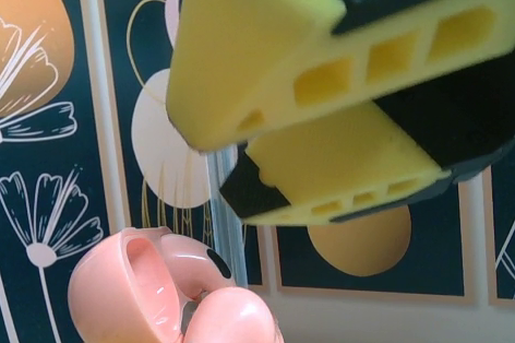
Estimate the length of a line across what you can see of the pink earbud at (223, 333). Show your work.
Real size: about 1.6 cm
Endpoints: (187, 331), (275, 336)
Size in the image = sqrt((275 - 187)^2 + (336 - 331)^2) = 88 px
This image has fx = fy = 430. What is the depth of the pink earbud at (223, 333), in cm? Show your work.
Depth = focal length * real size / size in the image = 430 * 1.6 / 88 = 7.8 cm
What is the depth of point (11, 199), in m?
0.528
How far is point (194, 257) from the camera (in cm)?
9.1
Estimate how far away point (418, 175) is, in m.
0.124
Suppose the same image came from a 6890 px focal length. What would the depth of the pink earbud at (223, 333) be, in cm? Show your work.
Depth = focal length * real size / size in the image = 6890 * 1.6 / 88 = 125.3 cm
